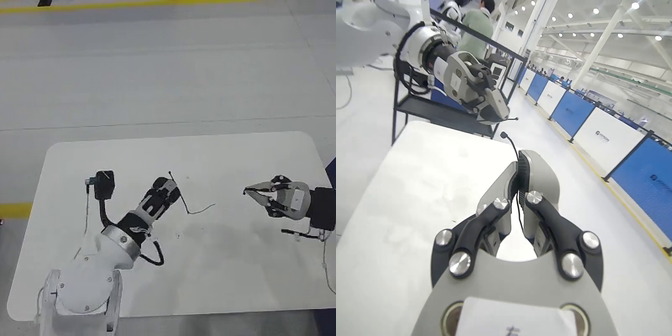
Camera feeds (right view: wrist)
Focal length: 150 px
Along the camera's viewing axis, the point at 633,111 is 15.1 ft out.
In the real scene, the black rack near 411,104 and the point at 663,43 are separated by 22.5 ft, point to point.
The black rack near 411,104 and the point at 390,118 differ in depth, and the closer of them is the black rack near 411,104.
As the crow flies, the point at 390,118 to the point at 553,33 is 23.6 ft.
